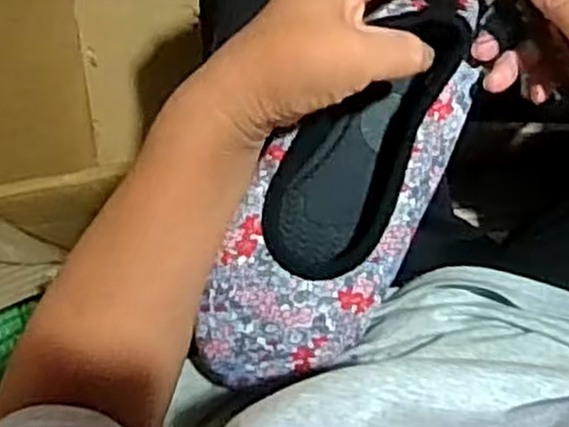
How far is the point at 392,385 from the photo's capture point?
1.185 ft

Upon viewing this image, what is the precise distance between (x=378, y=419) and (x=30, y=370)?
17.7 centimetres

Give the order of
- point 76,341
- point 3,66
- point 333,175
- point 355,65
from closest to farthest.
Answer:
point 355,65 → point 76,341 → point 333,175 → point 3,66

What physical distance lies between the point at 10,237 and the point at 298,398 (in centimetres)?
49.3

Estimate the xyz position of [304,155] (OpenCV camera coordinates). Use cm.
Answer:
(1.2, -3.3, 44.7)

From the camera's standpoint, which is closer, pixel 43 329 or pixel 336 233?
pixel 43 329

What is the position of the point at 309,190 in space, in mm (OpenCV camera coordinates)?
(15, -13, 449)

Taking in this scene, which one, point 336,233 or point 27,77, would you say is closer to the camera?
point 336,233

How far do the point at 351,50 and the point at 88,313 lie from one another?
0.179m

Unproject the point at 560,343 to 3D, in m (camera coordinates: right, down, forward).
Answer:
(0.152, 0.071, 0.428)

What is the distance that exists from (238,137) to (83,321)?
116 millimetres

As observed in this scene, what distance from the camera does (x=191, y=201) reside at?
0.398m

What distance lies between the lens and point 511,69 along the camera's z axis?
422 mm

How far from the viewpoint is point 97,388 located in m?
0.414

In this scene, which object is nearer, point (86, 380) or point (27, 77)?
point (86, 380)

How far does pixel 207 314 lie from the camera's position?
43.7cm

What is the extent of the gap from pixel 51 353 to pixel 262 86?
0.551 feet

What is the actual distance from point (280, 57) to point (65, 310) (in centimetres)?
16.2

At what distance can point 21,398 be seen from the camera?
41.3 centimetres

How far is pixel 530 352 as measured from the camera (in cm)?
42.5

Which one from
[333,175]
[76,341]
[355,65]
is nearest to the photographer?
[355,65]

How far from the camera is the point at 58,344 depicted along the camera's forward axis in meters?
0.402

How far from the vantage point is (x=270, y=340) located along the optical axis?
436mm
